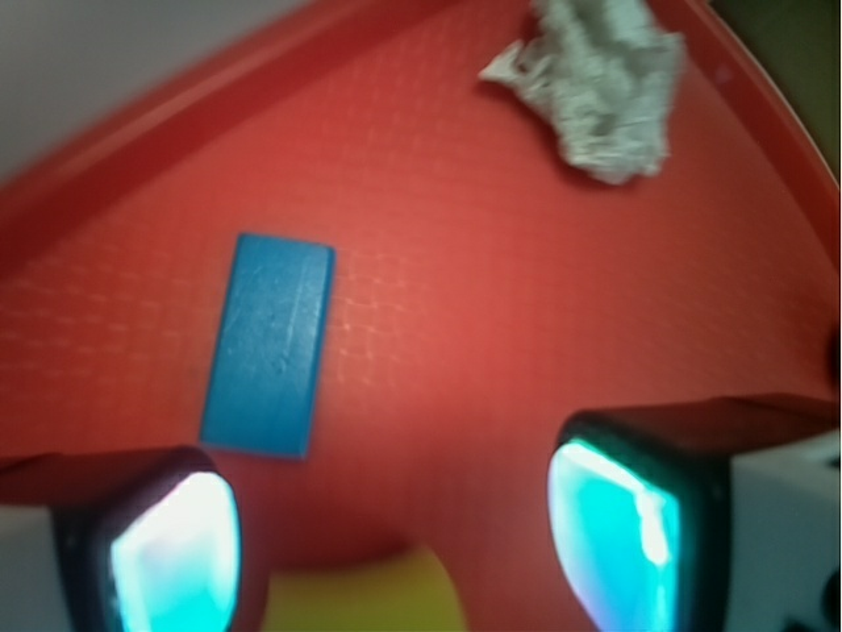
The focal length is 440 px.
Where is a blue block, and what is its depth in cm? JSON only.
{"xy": [261, 395], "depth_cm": 12.4}
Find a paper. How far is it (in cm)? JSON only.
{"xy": [597, 75], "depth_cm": 14.9}
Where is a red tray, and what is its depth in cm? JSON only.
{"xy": [516, 292], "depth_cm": 15.6}
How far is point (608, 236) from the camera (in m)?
0.166
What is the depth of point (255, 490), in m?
0.131
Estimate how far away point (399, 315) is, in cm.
14.7
